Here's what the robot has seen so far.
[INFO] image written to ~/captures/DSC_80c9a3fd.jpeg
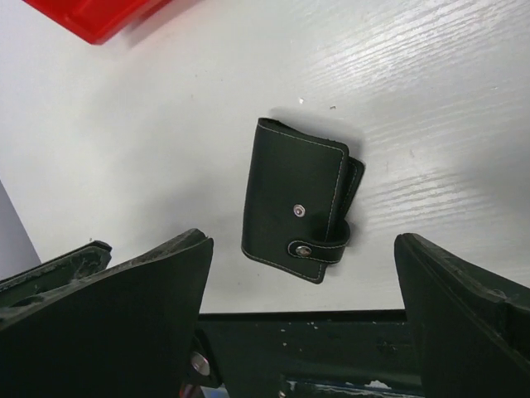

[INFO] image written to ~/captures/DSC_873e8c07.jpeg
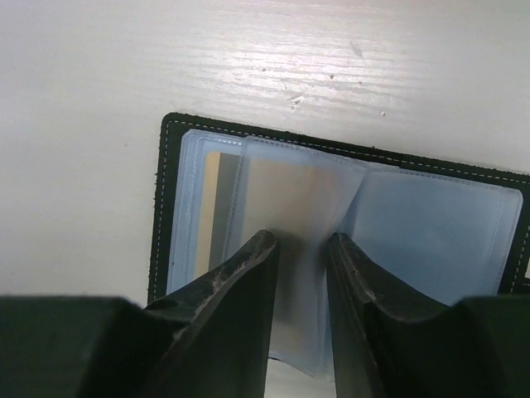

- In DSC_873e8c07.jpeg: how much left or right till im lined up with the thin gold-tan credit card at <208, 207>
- My estimate is 42 mm left.
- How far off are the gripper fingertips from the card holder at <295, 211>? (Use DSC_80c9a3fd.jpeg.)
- Roughly 96 mm.
